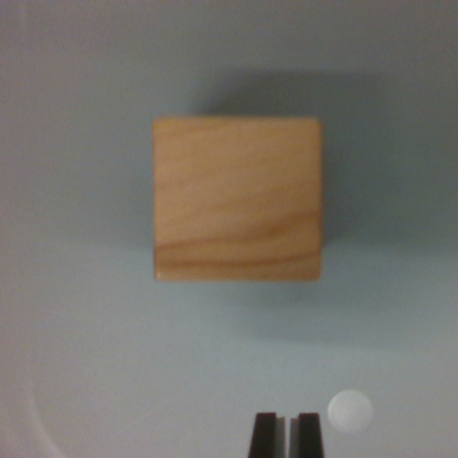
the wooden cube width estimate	4.3 cm
